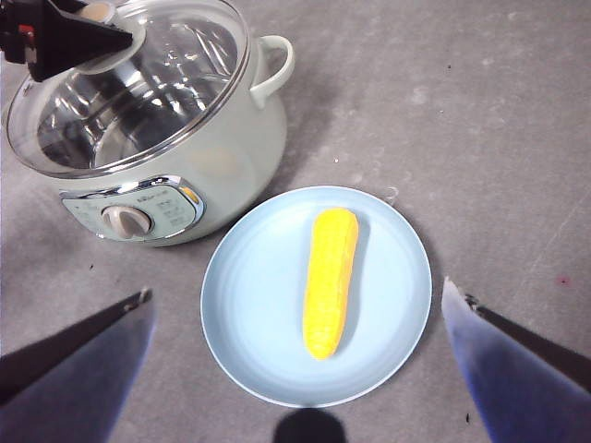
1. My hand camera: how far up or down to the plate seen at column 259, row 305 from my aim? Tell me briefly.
Around 136 mm down, I think.
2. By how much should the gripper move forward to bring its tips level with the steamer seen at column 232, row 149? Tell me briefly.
About 243 mm.
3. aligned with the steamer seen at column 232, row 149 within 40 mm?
no
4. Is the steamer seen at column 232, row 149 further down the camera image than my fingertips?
No.
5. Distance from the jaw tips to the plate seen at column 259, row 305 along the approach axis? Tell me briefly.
207 mm from the fingertips.
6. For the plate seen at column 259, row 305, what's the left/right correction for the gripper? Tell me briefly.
I'd say 39 mm left.
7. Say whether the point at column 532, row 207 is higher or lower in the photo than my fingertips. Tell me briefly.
In the photo, the point at column 532, row 207 appears higher than the fingertips.
